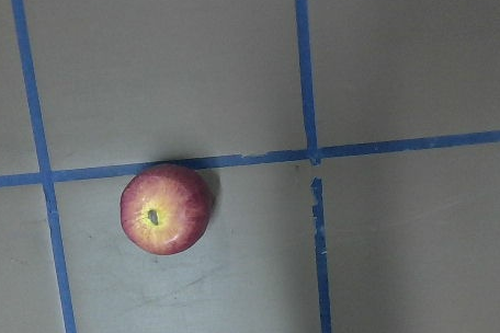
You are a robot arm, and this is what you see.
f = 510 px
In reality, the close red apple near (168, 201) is 8cm wide.
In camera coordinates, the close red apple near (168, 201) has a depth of 40cm.
